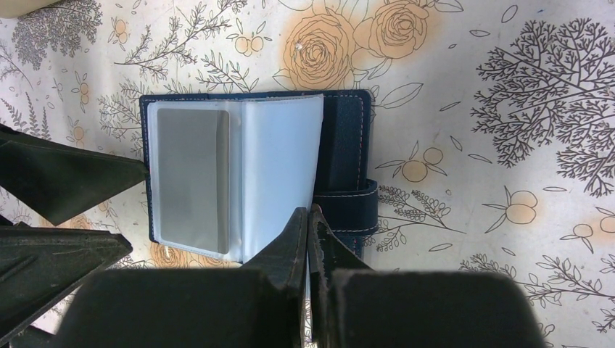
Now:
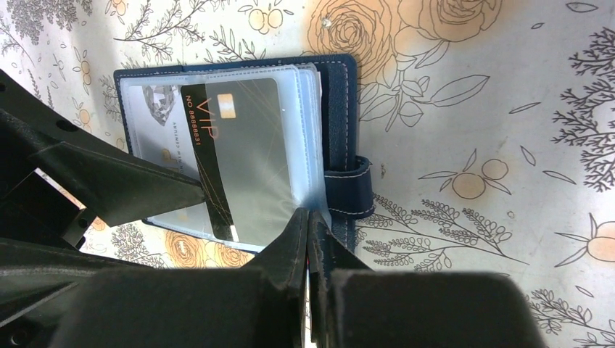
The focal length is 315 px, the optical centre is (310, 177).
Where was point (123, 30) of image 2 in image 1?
[123, 55]
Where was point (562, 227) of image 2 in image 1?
[486, 199]
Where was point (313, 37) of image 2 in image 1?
[288, 57]
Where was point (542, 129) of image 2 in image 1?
[464, 122]
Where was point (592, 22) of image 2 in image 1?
[488, 43]
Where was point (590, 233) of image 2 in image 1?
[507, 202]
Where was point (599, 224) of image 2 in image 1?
[512, 194]
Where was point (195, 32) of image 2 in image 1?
[188, 56]
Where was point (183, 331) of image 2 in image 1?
on the gripper
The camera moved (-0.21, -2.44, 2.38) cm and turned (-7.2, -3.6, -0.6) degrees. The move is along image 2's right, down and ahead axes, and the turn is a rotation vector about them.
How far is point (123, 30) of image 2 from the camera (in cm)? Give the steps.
In image 1: (123, 55)
Lens distortion: small
Corrected for the turn = (123, 55) rotated by (7.2, 3.6, 0.6) degrees = (140, 10)
Disparity in y = 10 - 30 = -20 px
Pixels from centre = 10 - 177 = -167 px
Depth = (focal length × move down - pixels from centre × move ahead) / disparity = (315 × (-2.44) - (-167) × 2.38) / (-20) = (-768.6 - (-397.46)) / (-20) = -371.14 / (-20) = 18.6 cm
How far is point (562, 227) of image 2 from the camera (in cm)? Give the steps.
In image 1: (486, 199)
Lens distortion: small
Corrected for the turn = (486, 199) rotated by (7.2, 3.6, 0.6) degrees = (513, 161)
Disparity in y = 161 - 227 = -66 px
Pixels from centre = 161 - 177 = -16 px
Depth = (focal length × move down - pixels from centre × move ahead) / disparity = (315 × (-2.44) - (-16) × 2.38) / (-66) = (-768.6 - (-38.08)) / (-66) = -730.52 / (-66) = 11.1 cm
